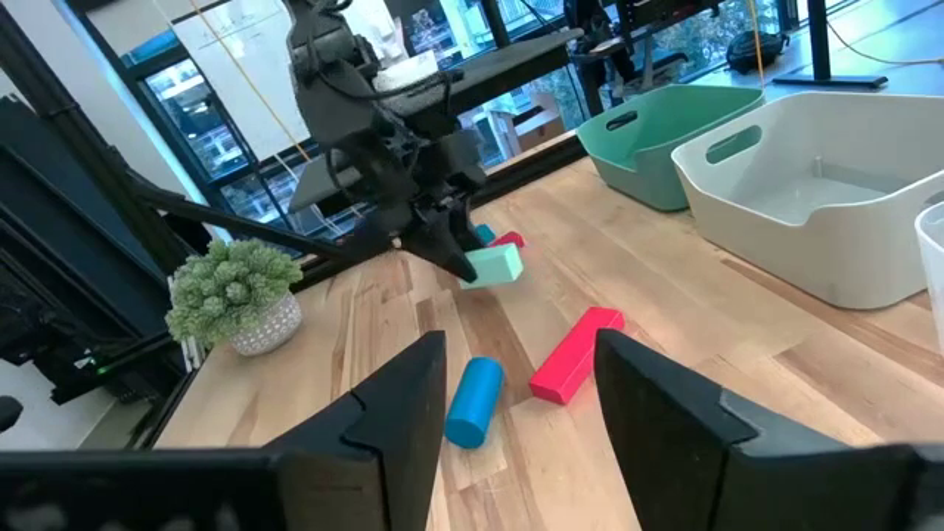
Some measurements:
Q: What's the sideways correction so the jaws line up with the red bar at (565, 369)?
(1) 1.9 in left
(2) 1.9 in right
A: (2) 1.9 in right
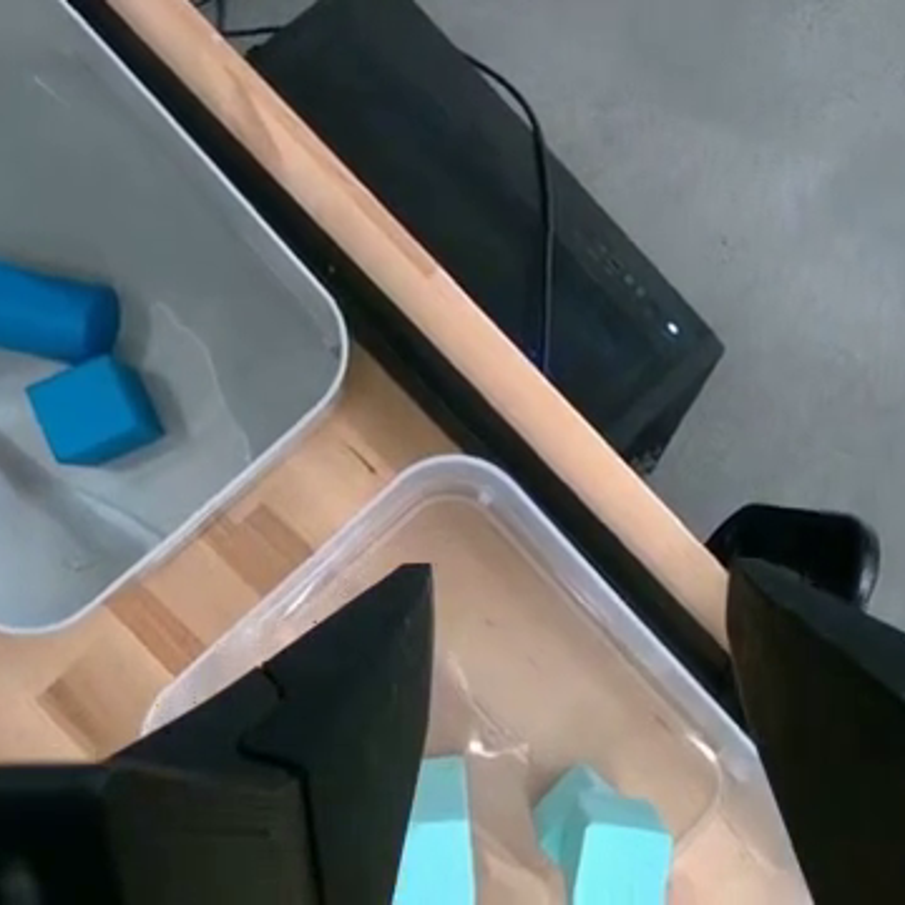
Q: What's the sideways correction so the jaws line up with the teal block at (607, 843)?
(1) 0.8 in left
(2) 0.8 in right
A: (2) 0.8 in right
